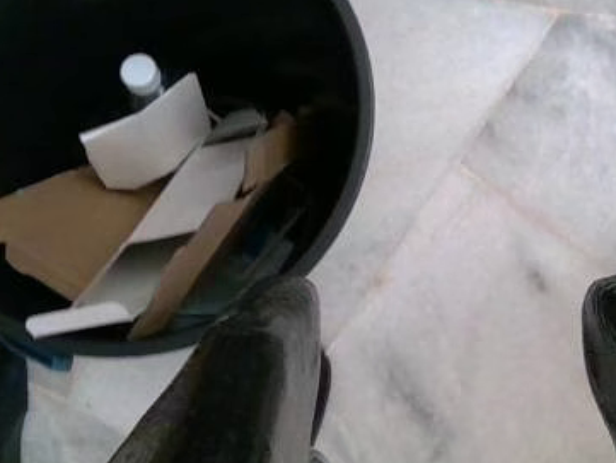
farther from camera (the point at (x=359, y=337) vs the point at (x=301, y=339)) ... the point at (x=359, y=337)
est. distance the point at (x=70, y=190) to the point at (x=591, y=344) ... 536 mm
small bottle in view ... yes
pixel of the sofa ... not in this picture
